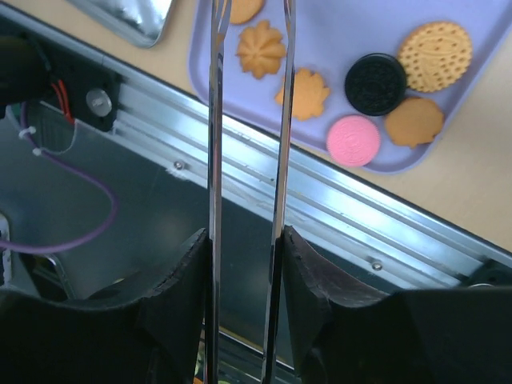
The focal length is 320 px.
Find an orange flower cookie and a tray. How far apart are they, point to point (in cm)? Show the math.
Orange flower cookie: at (260, 51), depth ≈ 25.6 cm
Tray: at (338, 32), depth ≈ 24.2 cm
Gap in the image plane ≈ 6.1 cm
Depth gap = 25.6 - 24.2 = 1.4 cm
Straight-line distance = sqrt(gap in the image plane^2 + depth gap^2) = sqrt(6.1^2 + 1.4^2) = 6.3 cm
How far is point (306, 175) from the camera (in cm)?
31.3
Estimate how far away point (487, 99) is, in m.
0.24
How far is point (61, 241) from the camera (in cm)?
47.8
